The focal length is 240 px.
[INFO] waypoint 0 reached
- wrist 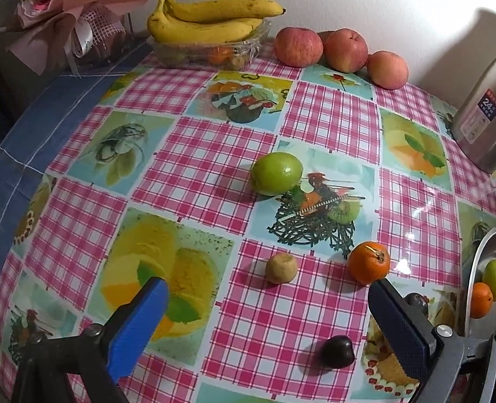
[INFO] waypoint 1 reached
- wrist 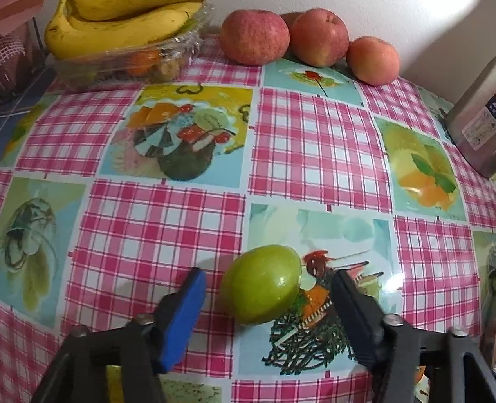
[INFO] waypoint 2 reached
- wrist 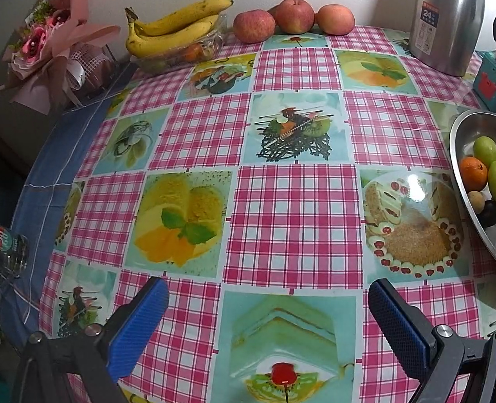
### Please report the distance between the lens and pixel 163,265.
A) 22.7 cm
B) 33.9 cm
A

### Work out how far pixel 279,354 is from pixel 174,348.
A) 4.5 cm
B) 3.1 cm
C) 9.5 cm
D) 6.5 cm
C

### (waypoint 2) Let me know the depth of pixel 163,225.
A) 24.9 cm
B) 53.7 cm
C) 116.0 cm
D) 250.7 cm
A

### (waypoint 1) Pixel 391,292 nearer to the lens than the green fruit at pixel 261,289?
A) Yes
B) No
B

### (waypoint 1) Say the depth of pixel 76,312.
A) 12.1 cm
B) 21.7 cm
A

